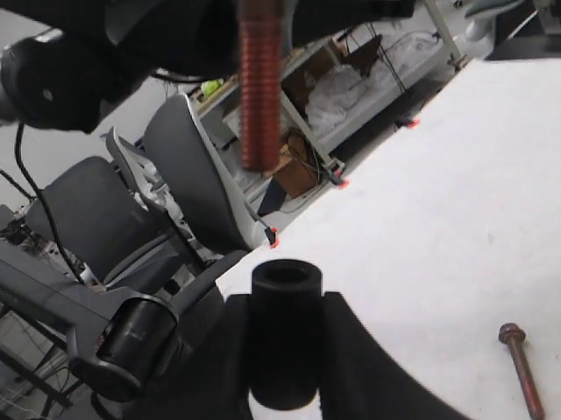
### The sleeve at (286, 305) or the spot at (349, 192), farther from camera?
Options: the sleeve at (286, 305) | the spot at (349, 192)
the spot at (349, 192)

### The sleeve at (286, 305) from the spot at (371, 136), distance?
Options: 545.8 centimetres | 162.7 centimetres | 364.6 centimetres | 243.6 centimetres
243.6 centimetres

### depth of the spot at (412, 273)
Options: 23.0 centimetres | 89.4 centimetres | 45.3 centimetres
45.3 centimetres

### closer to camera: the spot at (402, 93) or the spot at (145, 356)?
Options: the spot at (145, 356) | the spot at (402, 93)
the spot at (145, 356)

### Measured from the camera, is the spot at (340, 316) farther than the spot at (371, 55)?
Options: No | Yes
No

